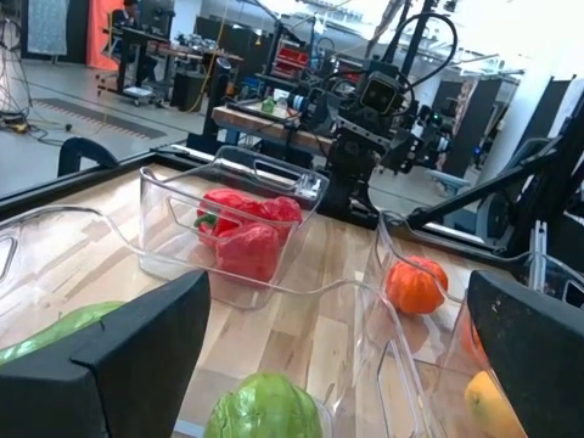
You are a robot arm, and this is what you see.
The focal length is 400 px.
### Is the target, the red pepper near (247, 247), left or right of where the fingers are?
left

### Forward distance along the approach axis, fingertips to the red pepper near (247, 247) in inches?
11.7

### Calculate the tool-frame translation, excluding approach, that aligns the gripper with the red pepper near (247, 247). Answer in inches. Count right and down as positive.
-3.0, 4.6

